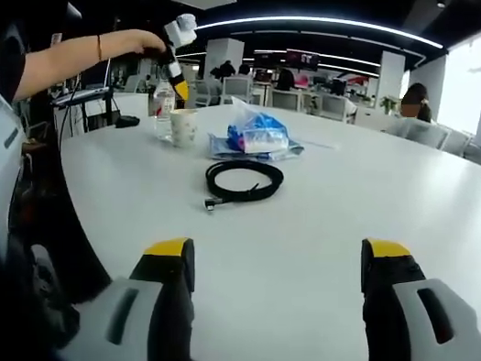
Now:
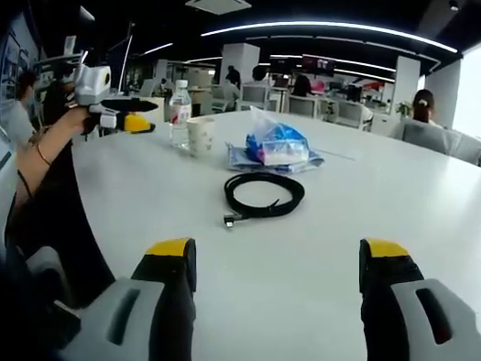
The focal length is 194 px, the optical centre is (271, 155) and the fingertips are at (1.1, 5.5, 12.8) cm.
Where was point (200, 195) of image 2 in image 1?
[182, 182]
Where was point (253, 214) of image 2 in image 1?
[233, 198]
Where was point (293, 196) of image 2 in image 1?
[272, 181]
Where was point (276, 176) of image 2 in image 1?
[256, 163]
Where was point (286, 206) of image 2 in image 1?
[265, 190]
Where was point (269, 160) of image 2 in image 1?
[250, 148]
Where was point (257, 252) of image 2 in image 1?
[238, 234]
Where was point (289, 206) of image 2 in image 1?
[268, 190]
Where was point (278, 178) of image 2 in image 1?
[259, 165]
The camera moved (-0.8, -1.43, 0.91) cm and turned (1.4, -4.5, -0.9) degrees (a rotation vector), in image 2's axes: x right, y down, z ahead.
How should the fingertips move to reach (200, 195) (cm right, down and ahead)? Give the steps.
In image 1: (182, 182)
Lens distortion: small
With the camera's turn undone = (182, 182) rotated by (-1.4, 4.5, 0.9) degrees = (199, 185)
Parallax in y = 185 - 195 = -10 px
Pixels from centre = 185 - 155 = 30 px
Depth = (focal length · move down - pixels from centre · move ahead) / parallax = (194 · (-1.43) - 30 · 0.91) / (-10) = (-277.42 - 27.3) / (-10) = -304.72 / (-10) = 30.5 cm
Right of the camera ≈ -11.9 cm
Down from the camera ≈ 6.7 cm
Offset = (right, down, depth) - fingertips = (-11.9, 6.7, 30.5) - (1.1, 5.5, 12.8) = (-13.0, 1.2, 17.7) cm
Is that point where the fingertips would close? no
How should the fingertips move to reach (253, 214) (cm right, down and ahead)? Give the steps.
In image 1: (233, 198)
Lens distortion: too large to triangulate
Estimated depth ≈ 25.7 cm
Right of the camera ≈ -2.5 cm
Down from the camera ≈ 8.2 cm
Offset = (right, down, depth) - fingertips = (-2.5, 8.2, 25.7) - (1.1, 5.5, 12.8) = (-3.6, 2.7, 12.9) cm
Is that point where the fingertips would close? no
